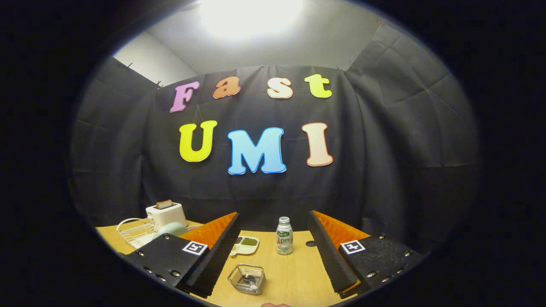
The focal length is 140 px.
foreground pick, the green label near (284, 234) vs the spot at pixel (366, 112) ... the green label near (284, 234)
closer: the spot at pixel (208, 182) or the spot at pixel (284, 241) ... the spot at pixel (284, 241)
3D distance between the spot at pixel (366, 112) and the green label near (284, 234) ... 894 mm
